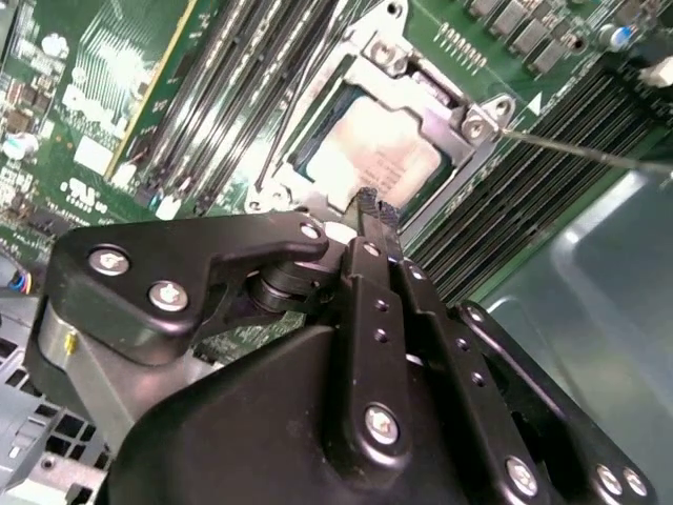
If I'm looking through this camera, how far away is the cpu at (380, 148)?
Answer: 164 millimetres.
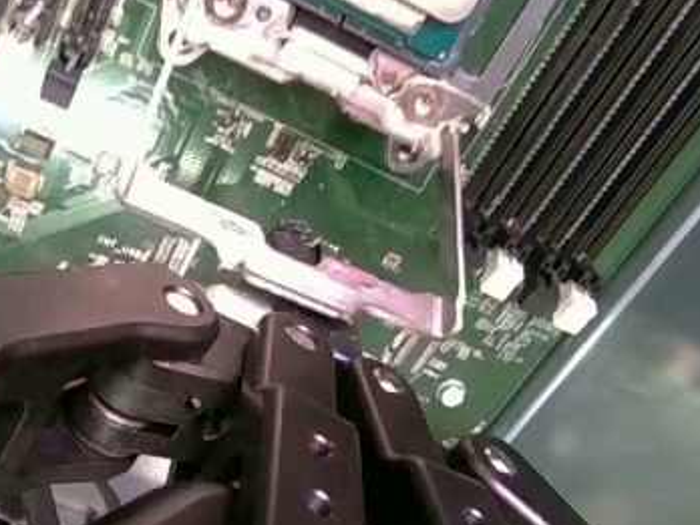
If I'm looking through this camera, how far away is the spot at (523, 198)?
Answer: 194 millimetres.
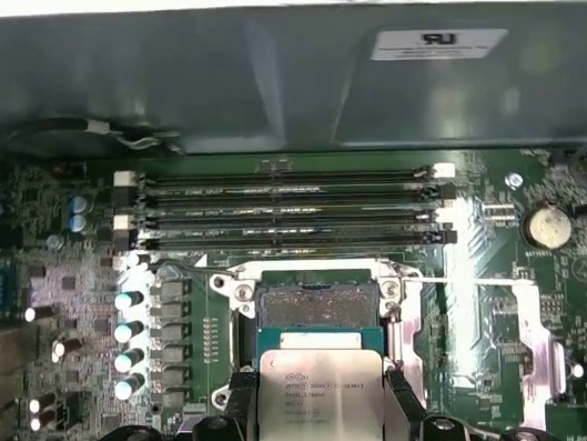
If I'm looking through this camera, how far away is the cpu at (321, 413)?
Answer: 151 millimetres.
